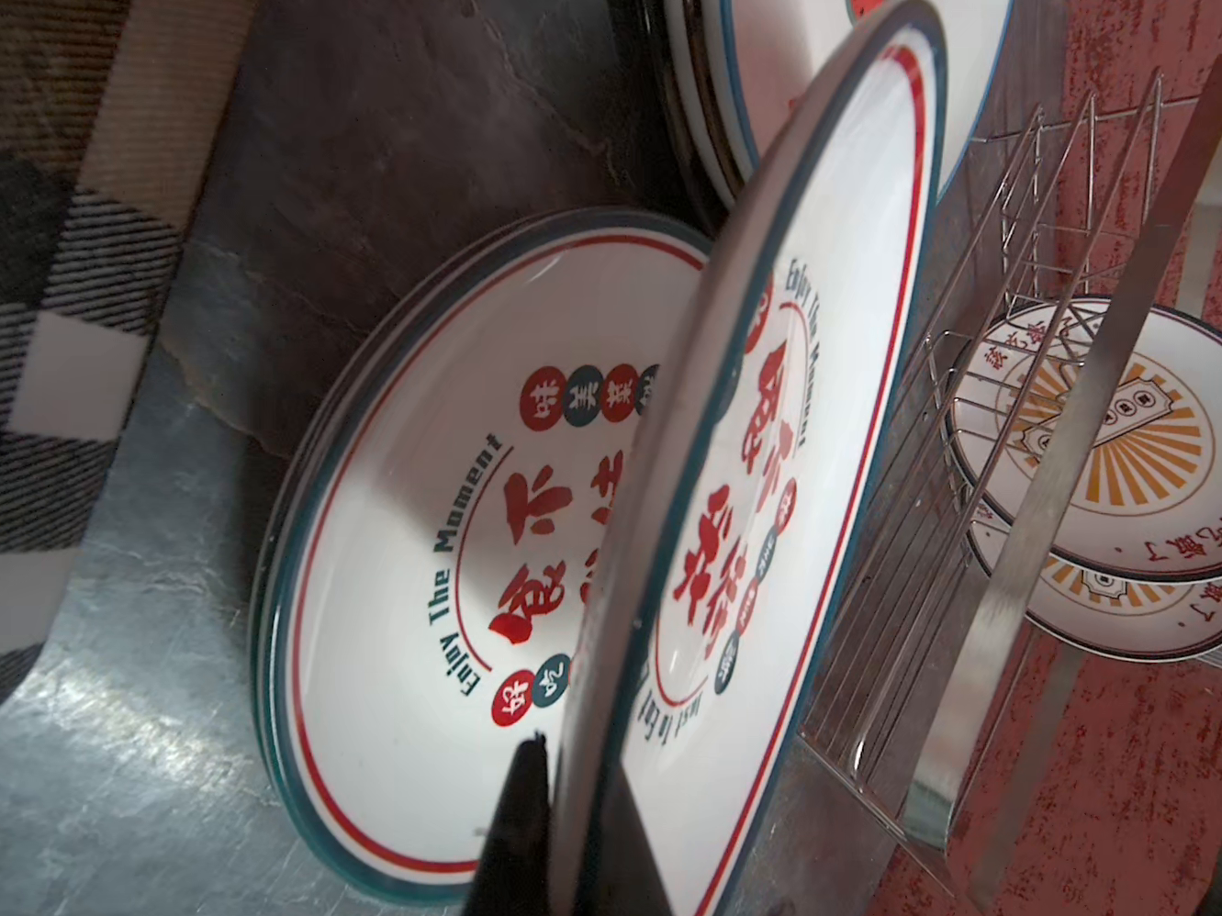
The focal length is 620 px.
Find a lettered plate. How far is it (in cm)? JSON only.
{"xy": [438, 527], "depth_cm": 15.6}
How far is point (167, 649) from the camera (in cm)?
14.2
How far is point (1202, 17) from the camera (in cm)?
43.2
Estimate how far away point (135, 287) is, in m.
0.094
